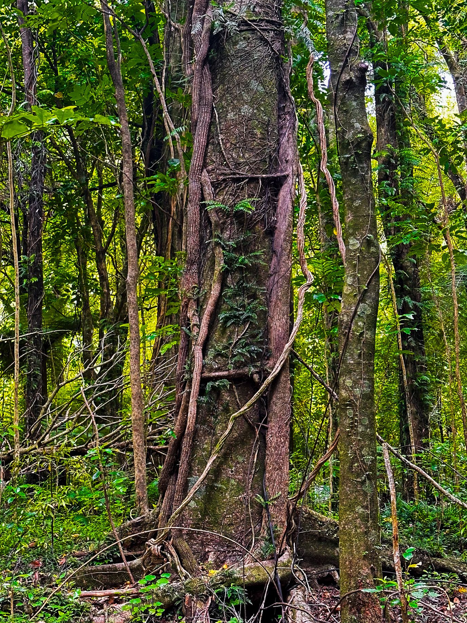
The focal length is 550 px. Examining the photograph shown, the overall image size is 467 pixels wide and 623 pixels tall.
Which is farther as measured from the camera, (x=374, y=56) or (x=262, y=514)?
(x=374, y=56)

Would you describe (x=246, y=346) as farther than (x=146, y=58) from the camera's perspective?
No

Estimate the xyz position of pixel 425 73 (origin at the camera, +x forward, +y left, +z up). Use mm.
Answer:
(8060, -2770, 3432)

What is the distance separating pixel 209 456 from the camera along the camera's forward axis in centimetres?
439

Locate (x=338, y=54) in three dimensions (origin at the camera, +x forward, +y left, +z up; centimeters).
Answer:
(363, -68, 168)

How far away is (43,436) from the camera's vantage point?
547 centimetres

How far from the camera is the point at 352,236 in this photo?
3.48 metres

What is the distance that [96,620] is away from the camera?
3659 millimetres

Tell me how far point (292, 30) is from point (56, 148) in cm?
425

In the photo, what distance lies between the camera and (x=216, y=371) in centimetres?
454

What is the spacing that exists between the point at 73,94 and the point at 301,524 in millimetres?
4510

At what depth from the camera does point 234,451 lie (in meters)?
4.42

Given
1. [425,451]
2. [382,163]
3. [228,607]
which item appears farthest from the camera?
[382,163]

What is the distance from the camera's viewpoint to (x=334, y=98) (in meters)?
3.62

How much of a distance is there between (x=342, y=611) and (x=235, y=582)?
927 millimetres

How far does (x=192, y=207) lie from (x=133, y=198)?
2.25 feet

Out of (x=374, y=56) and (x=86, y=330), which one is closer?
(x=374, y=56)

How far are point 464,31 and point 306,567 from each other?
8.07 metres

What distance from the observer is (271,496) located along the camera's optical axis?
431 cm

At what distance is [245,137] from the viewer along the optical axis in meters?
4.94

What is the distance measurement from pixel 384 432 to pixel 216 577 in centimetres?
548

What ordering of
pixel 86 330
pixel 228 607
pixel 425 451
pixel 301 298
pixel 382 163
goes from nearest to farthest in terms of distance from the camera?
1. pixel 228 607
2. pixel 301 298
3. pixel 425 451
4. pixel 382 163
5. pixel 86 330

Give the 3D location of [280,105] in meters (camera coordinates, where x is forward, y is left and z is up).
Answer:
(5.17, -0.43, 1.92)
